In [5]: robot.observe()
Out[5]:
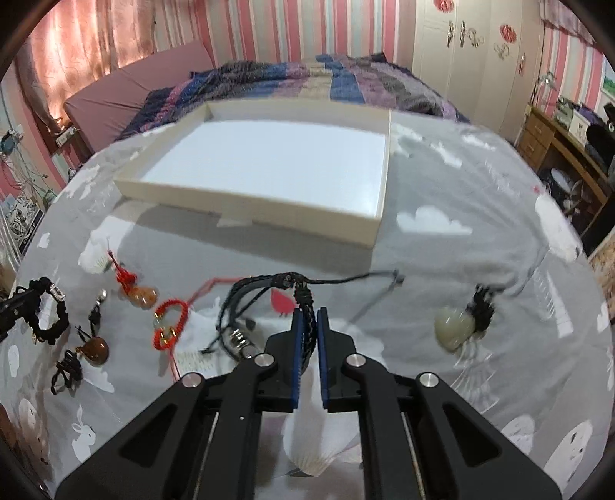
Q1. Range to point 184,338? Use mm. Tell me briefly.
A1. Looks like 147 millimeters.

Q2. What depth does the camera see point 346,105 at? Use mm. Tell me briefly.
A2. Its depth is about 302 millimeters.

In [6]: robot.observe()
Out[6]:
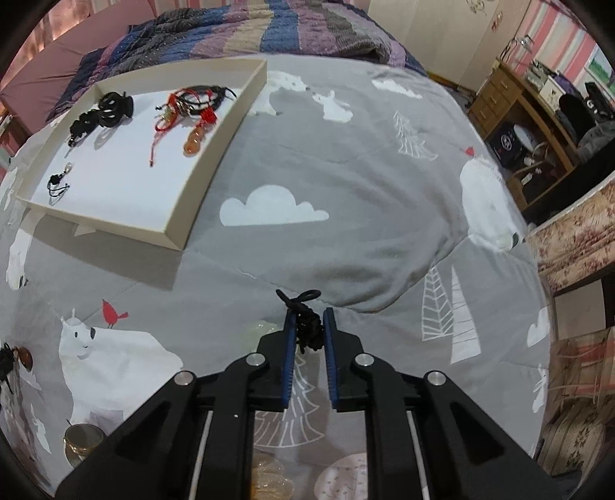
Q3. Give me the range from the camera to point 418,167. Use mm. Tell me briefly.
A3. Somewhere near 207 millimeters.

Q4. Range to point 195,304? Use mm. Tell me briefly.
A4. Its depth is about 147 millimeters.

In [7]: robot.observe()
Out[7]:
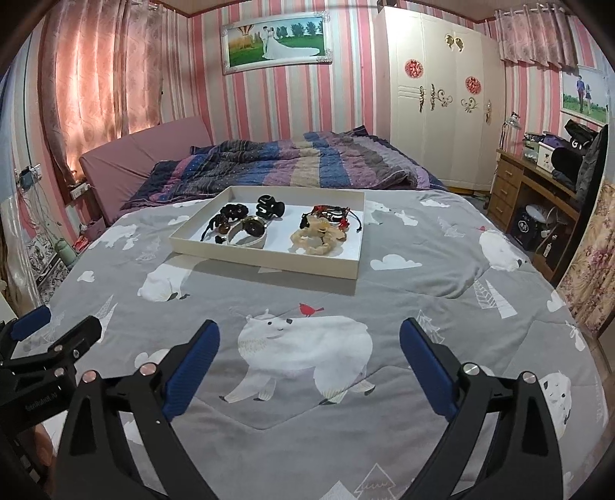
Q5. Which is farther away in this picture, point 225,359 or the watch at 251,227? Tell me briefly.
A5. The watch at 251,227 is the more distant one.

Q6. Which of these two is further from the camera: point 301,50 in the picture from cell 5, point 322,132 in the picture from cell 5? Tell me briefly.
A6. I'd go with point 301,50 in the picture from cell 5.

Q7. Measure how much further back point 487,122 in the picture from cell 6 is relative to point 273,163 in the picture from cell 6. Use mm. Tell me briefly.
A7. 1185 millimeters behind.

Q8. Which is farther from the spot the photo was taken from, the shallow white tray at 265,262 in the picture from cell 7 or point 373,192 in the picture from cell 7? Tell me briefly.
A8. It's point 373,192 in the picture from cell 7.

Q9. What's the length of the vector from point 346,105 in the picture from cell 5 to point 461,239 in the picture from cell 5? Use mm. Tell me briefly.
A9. approx 250 millimeters

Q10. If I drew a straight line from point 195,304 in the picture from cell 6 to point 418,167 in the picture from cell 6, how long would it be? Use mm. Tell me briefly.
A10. They're about 230 millimeters apart.

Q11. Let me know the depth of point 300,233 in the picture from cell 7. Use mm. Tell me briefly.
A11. Point 300,233 in the picture from cell 7 sits about 390 millimeters away.

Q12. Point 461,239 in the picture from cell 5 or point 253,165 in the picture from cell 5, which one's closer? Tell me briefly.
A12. Closer: point 461,239 in the picture from cell 5

